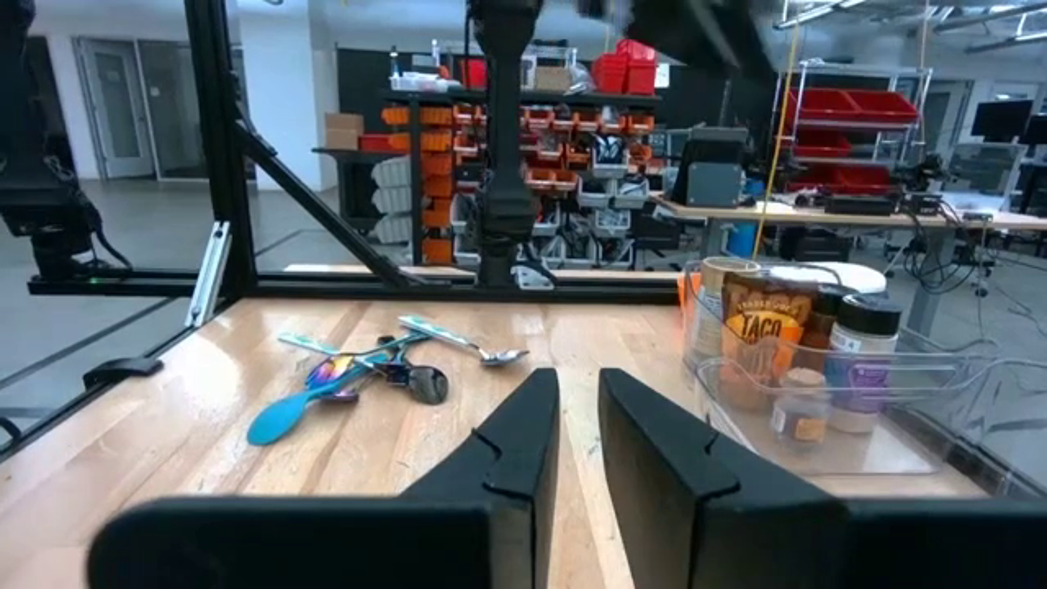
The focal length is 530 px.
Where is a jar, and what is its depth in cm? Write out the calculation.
Pixel: (867, 324)
Edges: (842, 429), (873, 297)
Apparent size = √((873 - 842)² + (429 - 297)²) = 136 px
Physical size ≈ 11.7 cm
Depth = focal length · physical size / apparent size = 530 · 11.7 / 136 = 45.6 cm
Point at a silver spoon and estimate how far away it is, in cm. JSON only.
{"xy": [416, 324], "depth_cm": 63.1}
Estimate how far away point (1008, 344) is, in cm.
268.8
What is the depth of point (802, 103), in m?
3.69
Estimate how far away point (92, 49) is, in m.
4.49
